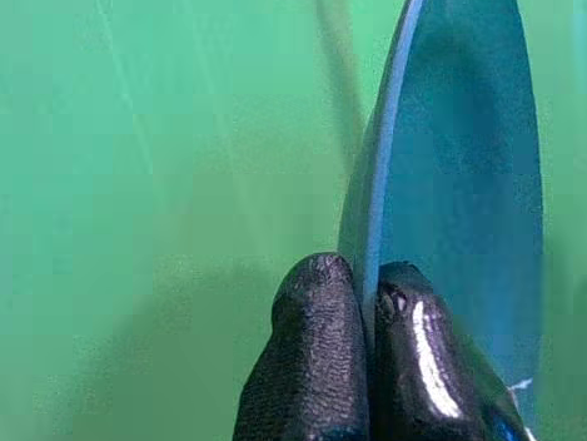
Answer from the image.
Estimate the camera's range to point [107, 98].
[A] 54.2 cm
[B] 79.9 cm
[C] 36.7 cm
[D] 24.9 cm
[D] 24.9 cm

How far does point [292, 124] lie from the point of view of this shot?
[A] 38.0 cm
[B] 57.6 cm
[A] 38.0 cm

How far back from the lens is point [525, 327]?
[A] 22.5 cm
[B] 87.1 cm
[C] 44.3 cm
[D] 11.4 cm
[A] 22.5 cm

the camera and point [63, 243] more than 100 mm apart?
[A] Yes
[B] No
[A] Yes

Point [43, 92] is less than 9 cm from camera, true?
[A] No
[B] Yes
[A] No

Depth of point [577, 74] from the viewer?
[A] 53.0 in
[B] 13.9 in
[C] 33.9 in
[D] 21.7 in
[B] 13.9 in

